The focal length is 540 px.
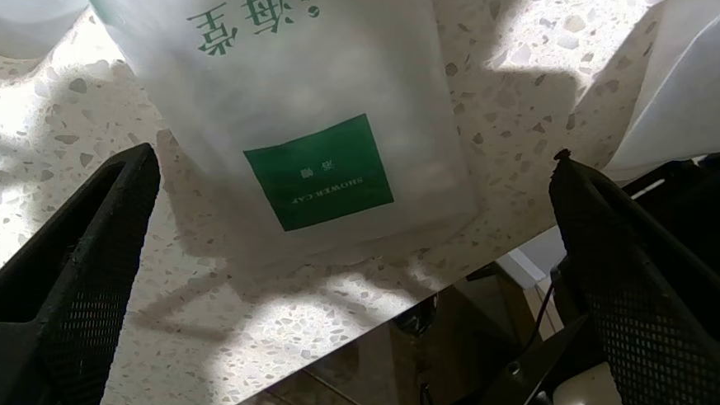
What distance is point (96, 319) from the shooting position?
0.094 meters

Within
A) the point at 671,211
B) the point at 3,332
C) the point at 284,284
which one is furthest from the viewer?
the point at 671,211

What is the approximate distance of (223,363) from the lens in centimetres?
19.5

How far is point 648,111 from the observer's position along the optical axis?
115 mm

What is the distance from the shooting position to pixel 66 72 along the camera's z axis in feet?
0.401

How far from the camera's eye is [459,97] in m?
0.135

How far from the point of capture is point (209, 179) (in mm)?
132

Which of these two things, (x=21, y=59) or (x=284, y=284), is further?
(x=284, y=284)

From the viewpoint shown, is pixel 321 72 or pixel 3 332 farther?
pixel 321 72

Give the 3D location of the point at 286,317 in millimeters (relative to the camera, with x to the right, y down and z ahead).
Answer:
(-25, 39, 181)

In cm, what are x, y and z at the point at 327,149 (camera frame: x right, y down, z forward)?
(-0.8, -1.2, 12.3)

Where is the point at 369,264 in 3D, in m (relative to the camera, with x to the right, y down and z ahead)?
(0.003, 0.019, 0.168)

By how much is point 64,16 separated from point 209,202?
6.0 centimetres

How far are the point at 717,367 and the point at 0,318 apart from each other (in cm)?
10.7

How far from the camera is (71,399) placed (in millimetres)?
83

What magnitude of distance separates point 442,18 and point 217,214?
81 mm

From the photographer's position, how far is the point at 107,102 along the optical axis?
0.128 m

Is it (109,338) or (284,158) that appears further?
(284,158)

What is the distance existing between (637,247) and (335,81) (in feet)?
0.218

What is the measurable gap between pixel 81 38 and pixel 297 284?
0.310 feet

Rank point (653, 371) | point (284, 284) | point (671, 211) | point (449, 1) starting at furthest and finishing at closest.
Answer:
point (671, 211) → point (284, 284) → point (449, 1) → point (653, 371)

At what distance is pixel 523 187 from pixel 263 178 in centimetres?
7.3

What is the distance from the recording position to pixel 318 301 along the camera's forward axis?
17.7 cm
